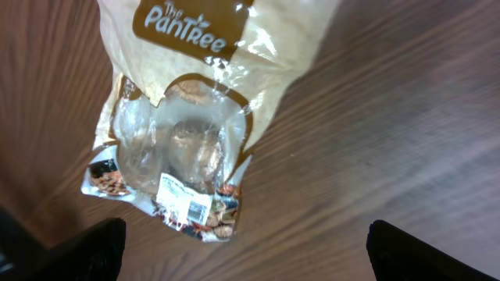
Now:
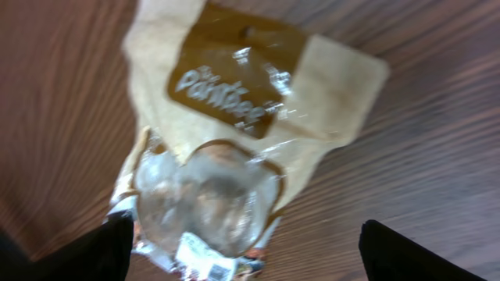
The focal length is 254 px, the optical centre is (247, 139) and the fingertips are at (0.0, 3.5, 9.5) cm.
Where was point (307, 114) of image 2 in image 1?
[266, 42]
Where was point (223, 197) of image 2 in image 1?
[194, 135]
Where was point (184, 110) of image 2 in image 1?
[152, 46]
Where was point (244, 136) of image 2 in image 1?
[210, 68]
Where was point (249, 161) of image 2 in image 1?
[217, 95]
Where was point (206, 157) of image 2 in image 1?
[176, 95]
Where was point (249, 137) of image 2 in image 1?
[215, 69]
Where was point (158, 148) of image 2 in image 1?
[133, 94]
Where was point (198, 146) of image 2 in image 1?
[168, 84]
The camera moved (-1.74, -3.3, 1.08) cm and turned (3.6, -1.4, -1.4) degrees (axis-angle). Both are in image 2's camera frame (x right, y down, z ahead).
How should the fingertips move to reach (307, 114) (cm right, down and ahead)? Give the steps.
Same point in image 1: (266, 42)
Lens distortion: small
Without the rotation = (266, 42) rotated by (-3.6, 1.4, 1.4) degrees = (274, 60)
Parallax in y = 60 − 114 = -54 px
Pixels from centre = 60 − 139 = -79 px
Depth = (focal length × move down − pixels from centre × move ahead) ÷ parallax = (254 × (-3.3) − (-79) × 1.08) ÷ (-54) = (-838.2 − (-85.32)) ÷ (-54) = -752.88 ÷ (-54) = 13.9 cm
Right of the camera = (x − centre x) × depth ÷ focal length = (307 − 247) × 13.9 ÷ 254 = 3.3 cm
Down from the camera = (y − centre y) × depth ÷ focal length = (114 − 139) × 13.9 ÷ 254 = -1.4 cm
From the fingertips = (right, down, depth) − fingertips = (3.3, -1.4, 13.9) − (0.0, 3.5, 9.5) = (3.3, -4.9, 4.4) cm
Would the fingertips close on that exact spot? no
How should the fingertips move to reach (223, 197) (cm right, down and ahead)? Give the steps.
Same point in image 1: (194, 135)
Lens distortion: small
Without the rotation = (194, 135) rotated by (-3.6, 1.4, 1.4) degrees = (200, 150)
Parallax in y = 150 − 197 = -47 px
Pixels from centre = 150 − 139 = 11 px
Depth = (focal length × move down − pixels from centre × move ahead) ÷ parallax = (254 × (-3.3) − 11 × 1.08) ÷ (-47) = (-838.2 − 11.88) ÷ (-47) = -850.08 ÷ (-47) = 18.1 cm
Right of the camera = (x − centre x) × depth ÷ focal length = (223 − 247) × 18.1 ÷ 254 = -1.7 cm
Down from the camera = (y − centre y) × depth ÷ focal length = (197 − 139) × 18.1 ÷ 254 = 4.1 cm
From the fingertips = (right, down, depth) − fingertips = (-1.7, 4.1, 18.1) − (0.0, 3.5, 9.5) = (-1.7, 0.6, 8.6) cm
Would the fingertips close on that exact spot? no
